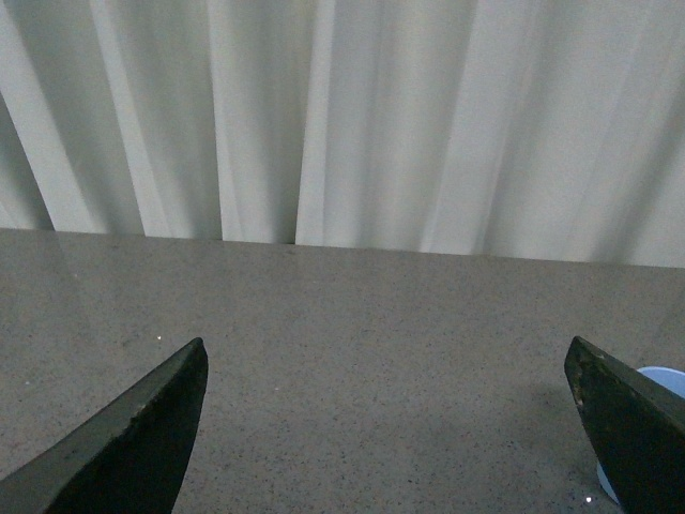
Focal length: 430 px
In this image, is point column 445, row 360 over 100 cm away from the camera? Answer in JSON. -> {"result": false}
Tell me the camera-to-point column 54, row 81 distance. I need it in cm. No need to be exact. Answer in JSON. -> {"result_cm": 59}
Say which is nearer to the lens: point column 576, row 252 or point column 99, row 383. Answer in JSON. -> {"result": "point column 99, row 383"}
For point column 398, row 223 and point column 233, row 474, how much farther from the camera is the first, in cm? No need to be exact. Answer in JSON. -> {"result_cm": 34}
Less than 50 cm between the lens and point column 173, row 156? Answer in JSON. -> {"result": false}
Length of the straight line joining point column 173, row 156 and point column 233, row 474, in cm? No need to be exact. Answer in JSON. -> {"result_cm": 48}
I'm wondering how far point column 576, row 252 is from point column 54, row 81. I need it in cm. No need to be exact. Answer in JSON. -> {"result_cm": 82}
